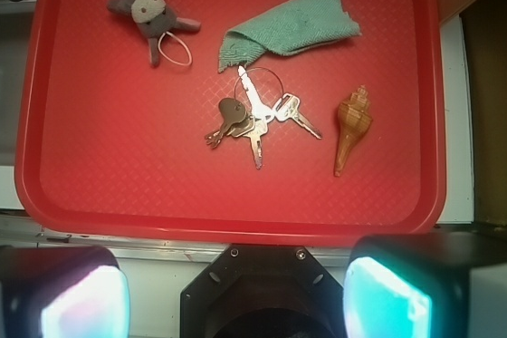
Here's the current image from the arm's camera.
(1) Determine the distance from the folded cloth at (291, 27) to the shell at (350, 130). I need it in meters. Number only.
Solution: 0.12
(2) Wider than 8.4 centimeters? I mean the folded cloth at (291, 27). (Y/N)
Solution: N.
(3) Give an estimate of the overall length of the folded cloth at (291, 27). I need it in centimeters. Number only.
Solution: 13
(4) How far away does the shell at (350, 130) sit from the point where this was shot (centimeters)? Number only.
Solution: 29
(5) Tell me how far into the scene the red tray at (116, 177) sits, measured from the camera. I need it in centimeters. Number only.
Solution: 30
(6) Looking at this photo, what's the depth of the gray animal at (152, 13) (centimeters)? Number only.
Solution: 27
